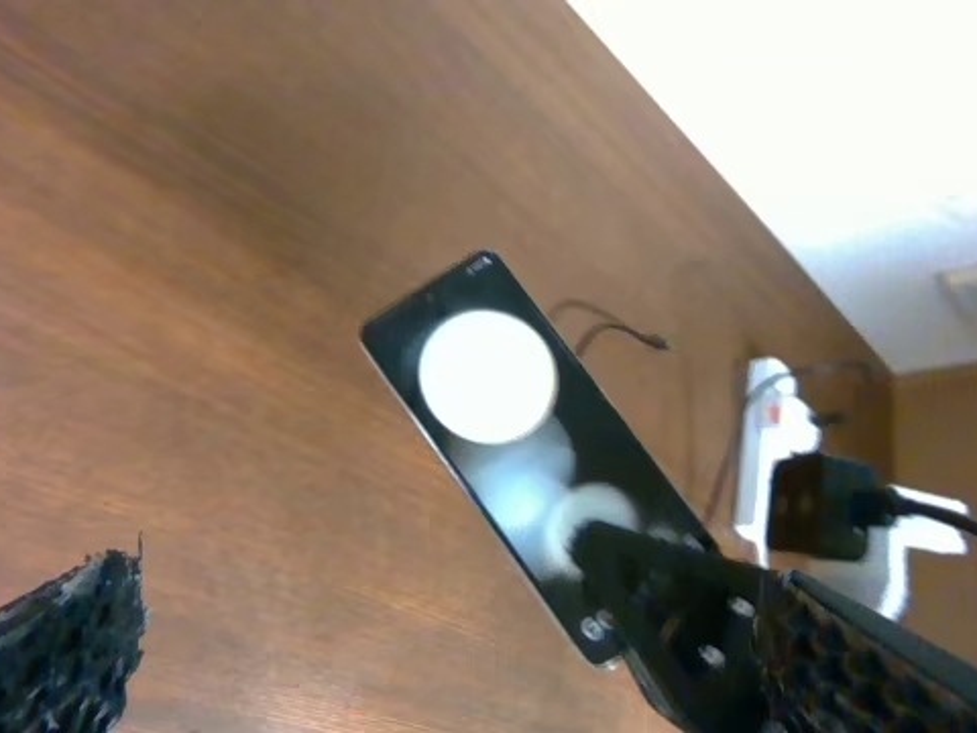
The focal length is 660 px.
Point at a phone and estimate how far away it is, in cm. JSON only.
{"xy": [540, 450], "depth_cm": 26.5}
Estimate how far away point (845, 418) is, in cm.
91.8
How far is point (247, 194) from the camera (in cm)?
40.1
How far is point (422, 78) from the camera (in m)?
0.510
